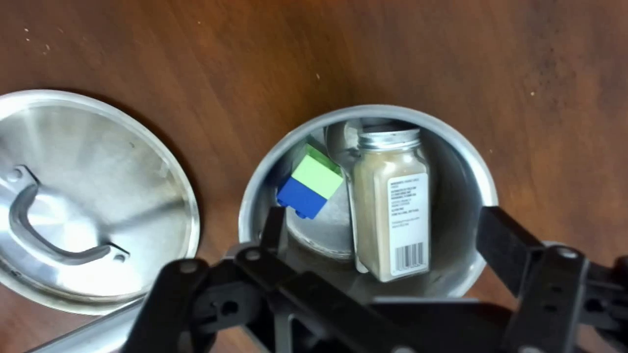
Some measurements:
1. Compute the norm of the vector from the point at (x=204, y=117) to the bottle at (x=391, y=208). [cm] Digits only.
15.1
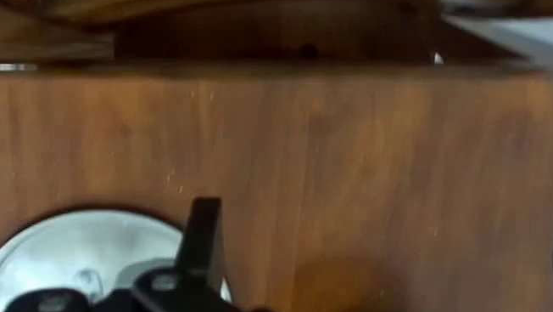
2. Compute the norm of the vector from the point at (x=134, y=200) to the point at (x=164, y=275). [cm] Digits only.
34.6
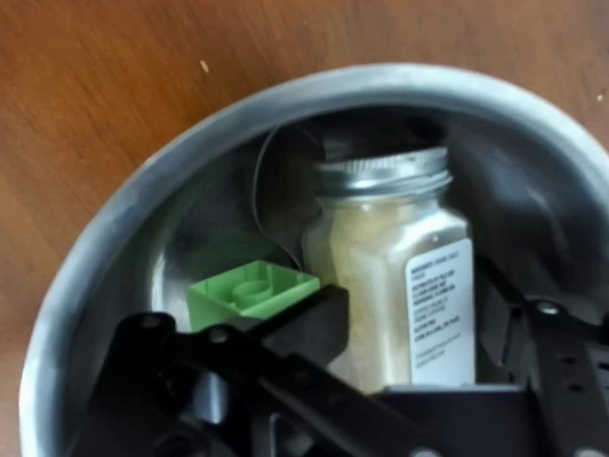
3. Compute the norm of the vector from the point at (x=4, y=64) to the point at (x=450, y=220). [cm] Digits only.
14.6
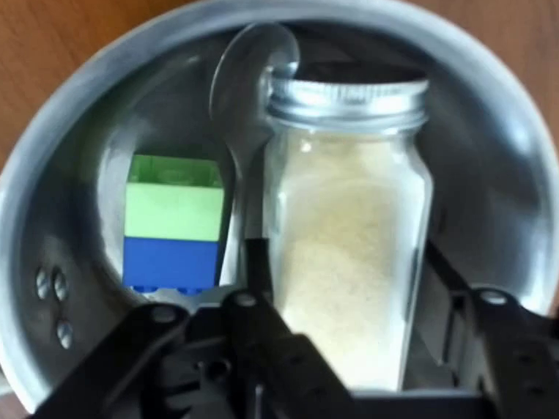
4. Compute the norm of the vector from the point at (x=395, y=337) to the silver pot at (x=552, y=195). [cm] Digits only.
6.1
